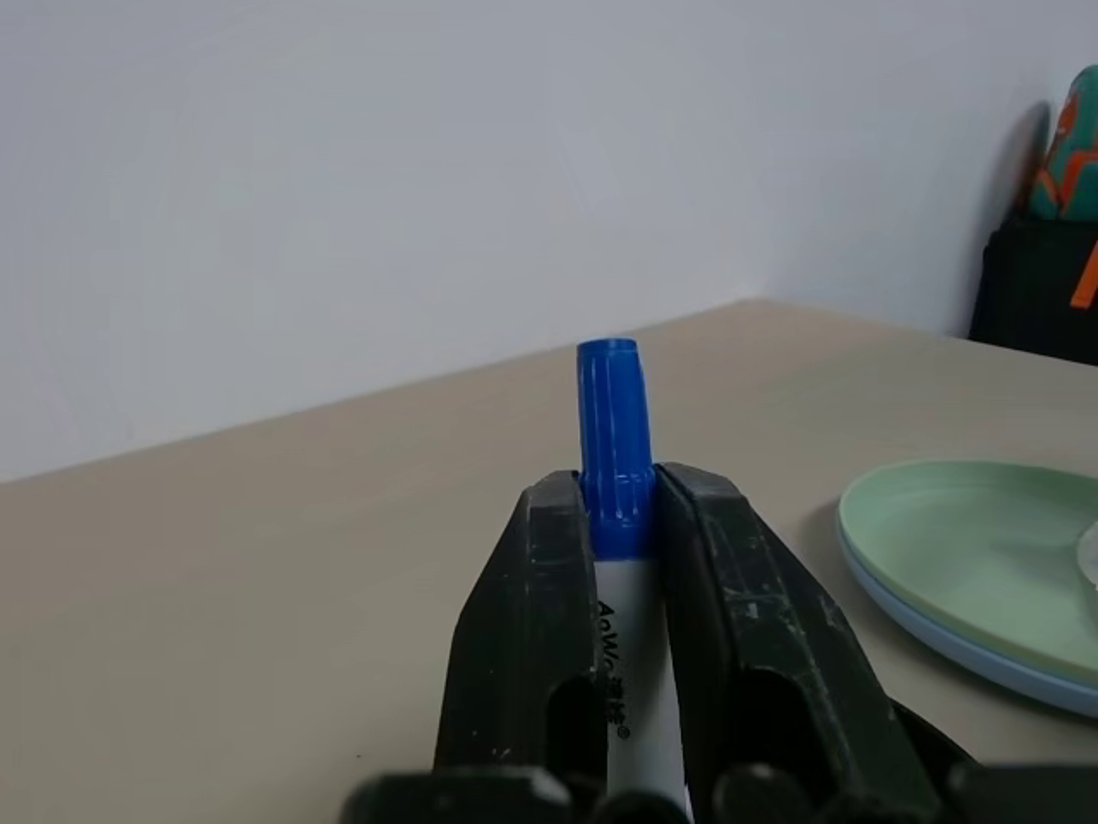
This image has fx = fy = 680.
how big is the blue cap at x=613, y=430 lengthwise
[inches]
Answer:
~1.3 in
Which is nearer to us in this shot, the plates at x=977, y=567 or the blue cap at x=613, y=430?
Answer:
the blue cap
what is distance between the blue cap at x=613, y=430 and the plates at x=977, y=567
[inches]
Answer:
~12.8 in
